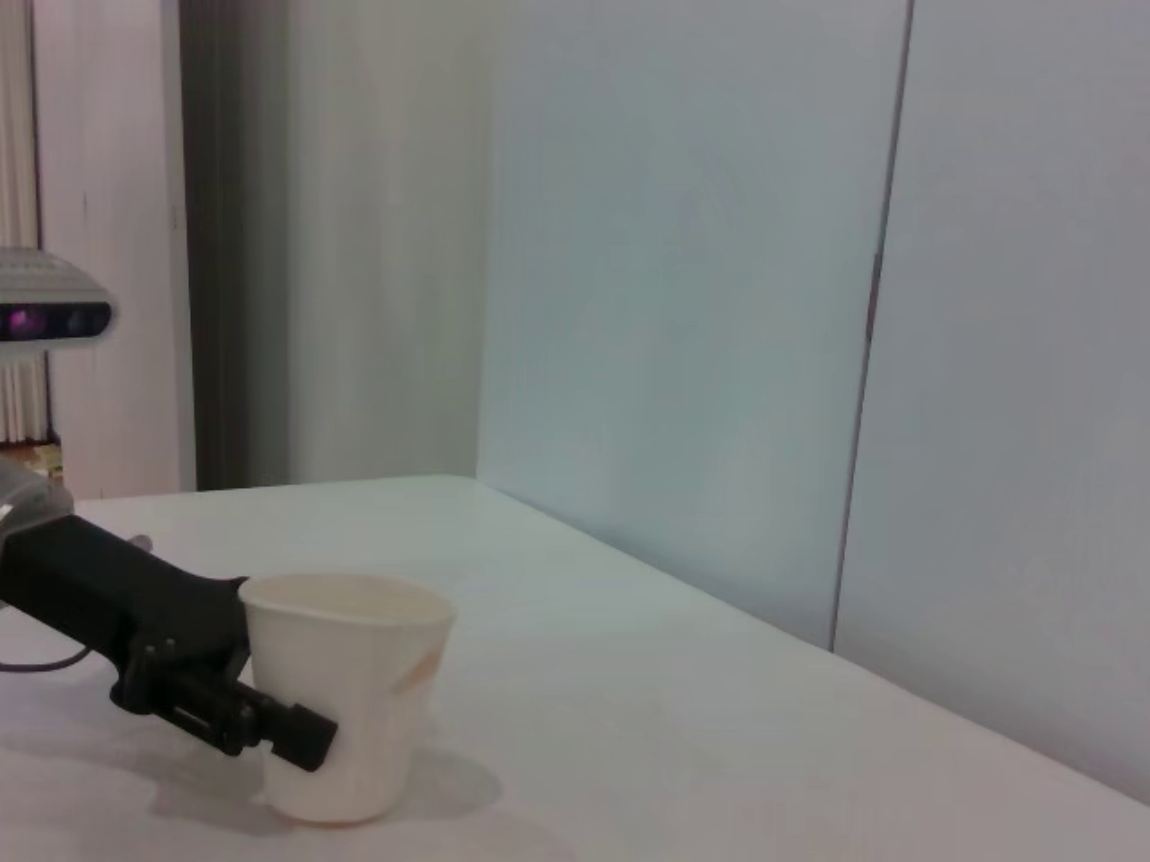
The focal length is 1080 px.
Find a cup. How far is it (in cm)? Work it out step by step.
Pixel: (345, 690)
Edge pixels: (348, 573), (348, 823)
Size in the image = 823 - 573 = 250 px
Actual size: about 9.6 cm
Distance = focal length * actual size / size in the image = 1080 * 9.6 / 250 = 41.5 cm
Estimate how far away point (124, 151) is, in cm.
158.5
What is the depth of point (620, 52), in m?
0.70
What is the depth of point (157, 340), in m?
1.56
